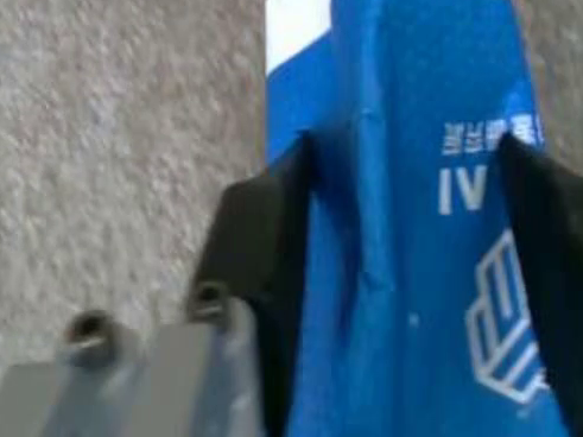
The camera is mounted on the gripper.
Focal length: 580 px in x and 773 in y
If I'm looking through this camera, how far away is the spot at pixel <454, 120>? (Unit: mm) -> Along the camera's viewing axis, the spot at pixel <454, 120> is 125 millimetres out.
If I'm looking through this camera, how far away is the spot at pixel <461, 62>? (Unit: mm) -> Along the camera's viewing axis, the spot at pixel <461, 62> is 128 millimetres out.
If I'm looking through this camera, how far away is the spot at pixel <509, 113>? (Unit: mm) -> Along the camera's viewing axis, the spot at pixel <509, 113> is 130 millimetres out.
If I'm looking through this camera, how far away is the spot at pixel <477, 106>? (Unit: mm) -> Along the camera's viewing axis, the spot at pixel <477, 106> is 128 millimetres out.
